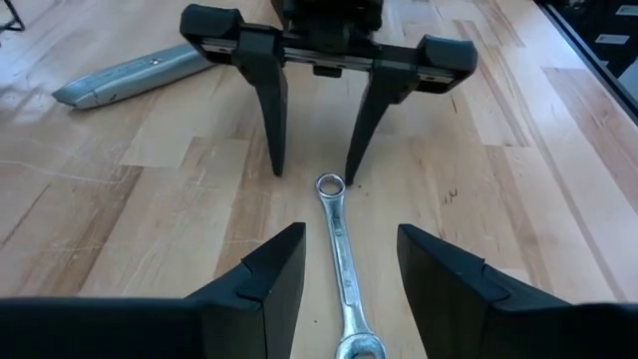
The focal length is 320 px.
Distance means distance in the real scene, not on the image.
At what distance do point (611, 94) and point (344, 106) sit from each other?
0.835 feet

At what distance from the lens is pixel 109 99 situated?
260 millimetres

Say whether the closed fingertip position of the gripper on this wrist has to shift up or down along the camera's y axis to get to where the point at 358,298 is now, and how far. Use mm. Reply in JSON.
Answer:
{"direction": "down", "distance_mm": 44}

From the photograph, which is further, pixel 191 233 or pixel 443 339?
pixel 191 233

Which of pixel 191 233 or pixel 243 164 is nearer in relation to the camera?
pixel 191 233

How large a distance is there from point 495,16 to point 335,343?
0.423 m

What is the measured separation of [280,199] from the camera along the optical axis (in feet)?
0.702

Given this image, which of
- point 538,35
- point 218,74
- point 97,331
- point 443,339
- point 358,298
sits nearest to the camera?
point 97,331

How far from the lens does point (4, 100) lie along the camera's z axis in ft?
0.868

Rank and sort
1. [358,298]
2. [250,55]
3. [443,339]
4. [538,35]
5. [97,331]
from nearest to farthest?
[97,331] < [443,339] < [358,298] < [250,55] < [538,35]

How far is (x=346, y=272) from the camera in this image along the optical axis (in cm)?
18.3

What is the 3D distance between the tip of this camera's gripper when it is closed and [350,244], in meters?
0.088

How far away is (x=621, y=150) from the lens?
256 mm

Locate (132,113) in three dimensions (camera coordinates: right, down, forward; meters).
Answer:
(-0.155, -0.056, 0.262)

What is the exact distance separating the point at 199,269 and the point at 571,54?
0.419m

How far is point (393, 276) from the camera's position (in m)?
0.184

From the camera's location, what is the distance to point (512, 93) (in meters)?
0.298

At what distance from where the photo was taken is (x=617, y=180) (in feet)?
0.773

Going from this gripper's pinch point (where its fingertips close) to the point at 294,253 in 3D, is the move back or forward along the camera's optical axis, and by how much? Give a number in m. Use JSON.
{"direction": "back", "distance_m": 0.025}

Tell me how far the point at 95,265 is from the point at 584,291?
27.9 centimetres

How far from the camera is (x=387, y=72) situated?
0.637 feet

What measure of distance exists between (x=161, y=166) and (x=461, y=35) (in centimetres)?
33.9

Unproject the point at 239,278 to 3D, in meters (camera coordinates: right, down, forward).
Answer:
(-0.017, 0.020, 0.067)

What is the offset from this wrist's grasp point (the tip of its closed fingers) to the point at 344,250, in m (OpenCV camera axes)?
(0.003, 0.022, 0.082)

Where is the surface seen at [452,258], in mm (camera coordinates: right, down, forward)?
(31, 18, 76)

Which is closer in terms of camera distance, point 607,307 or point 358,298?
point 607,307

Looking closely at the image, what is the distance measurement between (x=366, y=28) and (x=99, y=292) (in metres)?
0.216
